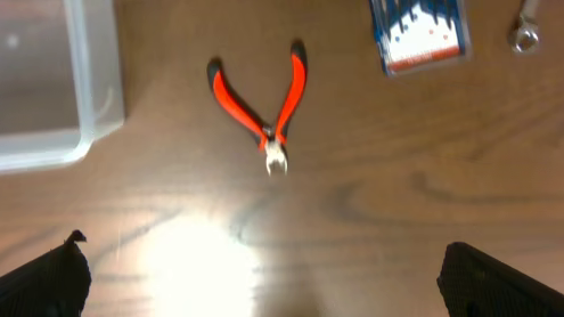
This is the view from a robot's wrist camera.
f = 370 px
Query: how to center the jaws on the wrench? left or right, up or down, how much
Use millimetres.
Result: right 225 mm; up 19 mm
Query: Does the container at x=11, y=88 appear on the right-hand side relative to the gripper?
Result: no
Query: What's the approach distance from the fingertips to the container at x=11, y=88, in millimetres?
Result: 228 mm
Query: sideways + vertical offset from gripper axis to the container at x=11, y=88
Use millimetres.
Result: left 213 mm; down 20 mm
